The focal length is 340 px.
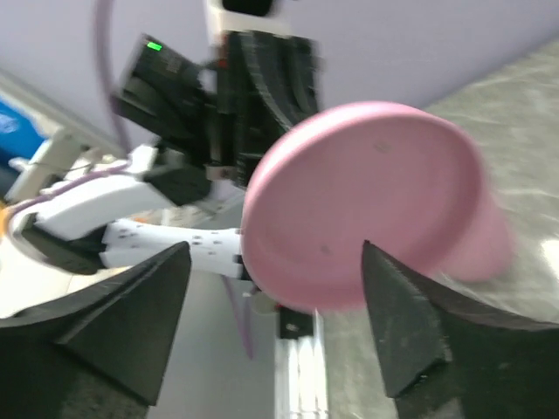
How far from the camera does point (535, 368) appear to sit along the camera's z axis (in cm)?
4.9

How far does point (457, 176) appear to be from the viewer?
0.162m

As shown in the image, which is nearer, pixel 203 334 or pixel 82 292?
pixel 82 292

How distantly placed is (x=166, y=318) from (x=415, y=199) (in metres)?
0.131

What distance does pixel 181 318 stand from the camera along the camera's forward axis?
0.781 m

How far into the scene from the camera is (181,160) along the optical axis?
1.055 ft

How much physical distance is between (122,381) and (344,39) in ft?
1.953

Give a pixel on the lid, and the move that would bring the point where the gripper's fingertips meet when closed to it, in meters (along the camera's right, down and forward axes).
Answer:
(367,201), offset (0.048, -0.022, 0.030)

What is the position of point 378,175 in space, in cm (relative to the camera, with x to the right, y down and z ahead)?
(4.6, -1.6, 16.9)

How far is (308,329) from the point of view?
21.66 inches

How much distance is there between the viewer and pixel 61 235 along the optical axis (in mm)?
427

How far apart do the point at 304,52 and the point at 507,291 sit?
14.75 inches

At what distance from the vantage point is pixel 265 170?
144 mm

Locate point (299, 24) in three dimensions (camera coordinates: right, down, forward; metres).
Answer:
(0.021, -0.295, 0.548)

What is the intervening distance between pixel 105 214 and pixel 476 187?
38.3cm

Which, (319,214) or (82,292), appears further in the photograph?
(319,214)

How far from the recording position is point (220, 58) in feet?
0.717
